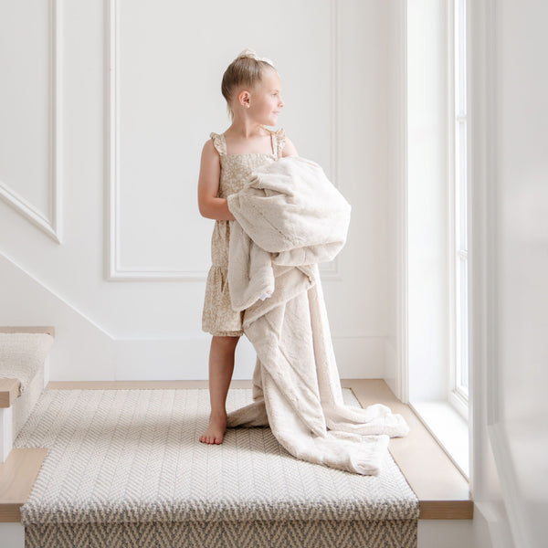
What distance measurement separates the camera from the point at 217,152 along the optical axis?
2.23 meters

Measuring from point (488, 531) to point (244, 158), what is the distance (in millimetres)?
1184

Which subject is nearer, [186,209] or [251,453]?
[251,453]

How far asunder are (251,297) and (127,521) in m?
0.64

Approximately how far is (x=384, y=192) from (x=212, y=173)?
1037mm

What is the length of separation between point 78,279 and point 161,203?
439 mm

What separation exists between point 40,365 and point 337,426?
964 mm

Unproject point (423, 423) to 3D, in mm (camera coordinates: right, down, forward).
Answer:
(477, 477, 2453)

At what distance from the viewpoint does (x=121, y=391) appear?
2.79 meters

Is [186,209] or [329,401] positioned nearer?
[329,401]

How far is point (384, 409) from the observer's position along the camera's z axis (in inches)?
95.4

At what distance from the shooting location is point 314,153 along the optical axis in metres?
3.03

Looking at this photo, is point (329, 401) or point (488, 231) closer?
point (488, 231)

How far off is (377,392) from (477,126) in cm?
134

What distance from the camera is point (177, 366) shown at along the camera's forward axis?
3.01m

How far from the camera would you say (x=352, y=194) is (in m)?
3.04

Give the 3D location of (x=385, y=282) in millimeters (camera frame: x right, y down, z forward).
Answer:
(447, 35, 3064)

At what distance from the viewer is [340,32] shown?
9.80ft

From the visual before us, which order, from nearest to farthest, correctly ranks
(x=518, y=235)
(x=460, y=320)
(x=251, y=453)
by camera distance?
(x=518, y=235) → (x=251, y=453) → (x=460, y=320)

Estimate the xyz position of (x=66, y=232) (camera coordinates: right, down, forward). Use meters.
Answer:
(-0.80, -0.16, 2.97)

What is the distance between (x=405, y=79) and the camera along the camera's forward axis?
104 inches

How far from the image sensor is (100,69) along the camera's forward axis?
2945mm

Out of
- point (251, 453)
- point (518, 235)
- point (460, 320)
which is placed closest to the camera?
point (518, 235)
